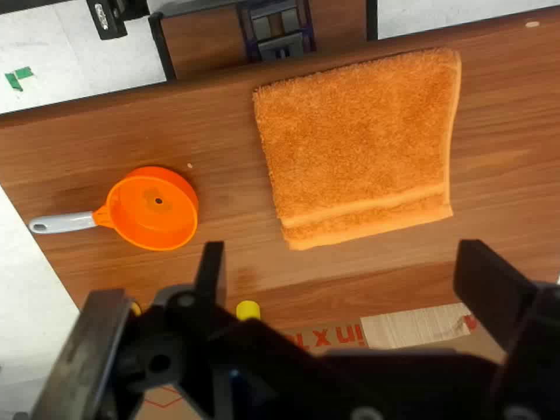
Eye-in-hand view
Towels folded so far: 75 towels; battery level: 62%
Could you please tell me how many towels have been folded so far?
So far, 75 towels have been folded.
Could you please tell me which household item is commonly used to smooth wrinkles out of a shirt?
A clothes iron
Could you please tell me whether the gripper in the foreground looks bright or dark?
The gripper looks dark, mostly black, against the brighter scene behind it.
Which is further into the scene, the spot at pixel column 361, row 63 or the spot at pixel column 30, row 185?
The spot at pixel column 30, row 185
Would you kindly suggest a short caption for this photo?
A small orange pan and an orange towel rest on a wooden surface, seen from above.
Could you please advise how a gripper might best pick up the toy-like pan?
It would be best to grip it by its handle and lift it gently, keeping it level.
